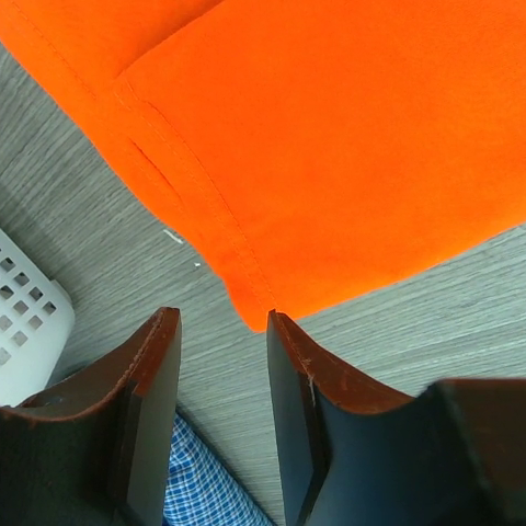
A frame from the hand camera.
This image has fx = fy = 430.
1. Determine if the blue checked cloth at (203, 495) is positioned left of the end effector. Write 1 for yes and 0 for no.
1
2. If I'm looking through this camera, how far away is the orange cloth at (332, 147)?
6 inches
3. Checking alignment with the orange cloth at (332, 147): does the arm go left or right?
right
